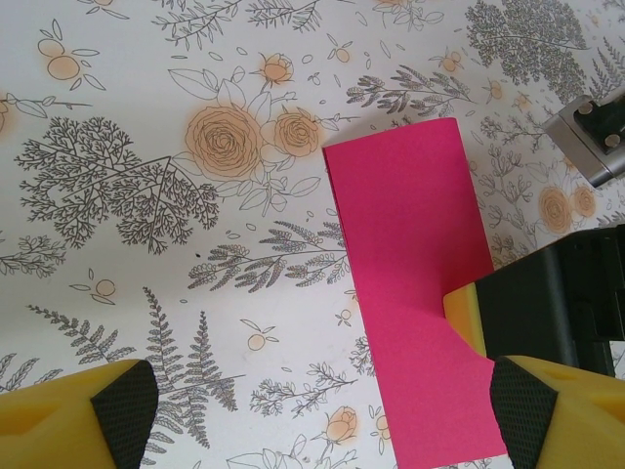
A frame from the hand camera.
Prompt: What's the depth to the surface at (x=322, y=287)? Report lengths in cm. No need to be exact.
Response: Roughly 21 centimeters

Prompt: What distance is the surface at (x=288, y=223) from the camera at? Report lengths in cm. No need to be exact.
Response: Roughly 21 centimeters

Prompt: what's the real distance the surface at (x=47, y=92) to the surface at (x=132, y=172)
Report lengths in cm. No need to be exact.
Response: Roughly 5 centimeters

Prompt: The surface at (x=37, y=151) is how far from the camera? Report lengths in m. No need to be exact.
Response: Roughly 0.16 meters

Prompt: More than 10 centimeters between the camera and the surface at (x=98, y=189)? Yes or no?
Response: Yes

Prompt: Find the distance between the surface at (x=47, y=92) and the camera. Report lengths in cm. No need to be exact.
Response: Roughly 17 centimeters

